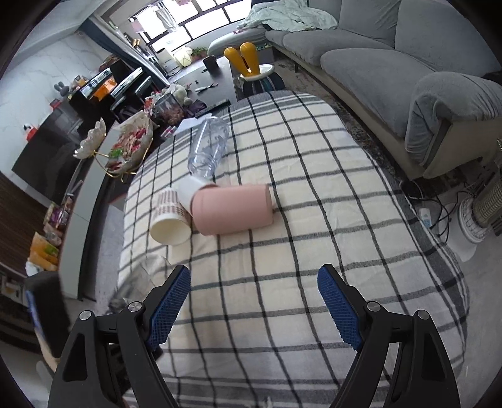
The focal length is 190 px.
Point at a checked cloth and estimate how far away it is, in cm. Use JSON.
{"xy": [255, 333], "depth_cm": 22.5}
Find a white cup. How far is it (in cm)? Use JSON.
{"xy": [169, 228], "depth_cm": 30.1}
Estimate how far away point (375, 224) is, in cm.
23.0
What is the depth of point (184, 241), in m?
0.333
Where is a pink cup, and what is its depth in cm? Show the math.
Location: (223, 210)
Edges: (191, 213), (272, 206)
Span in the image = √((272 − 191)² + (213 − 206)²) = 81 px
Physical span ≈ 11.1 cm
Depth = focal length × physical span ÷ span in the image = 190 × 11.1 ÷ 81 = 26.0 cm
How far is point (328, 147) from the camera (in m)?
0.316
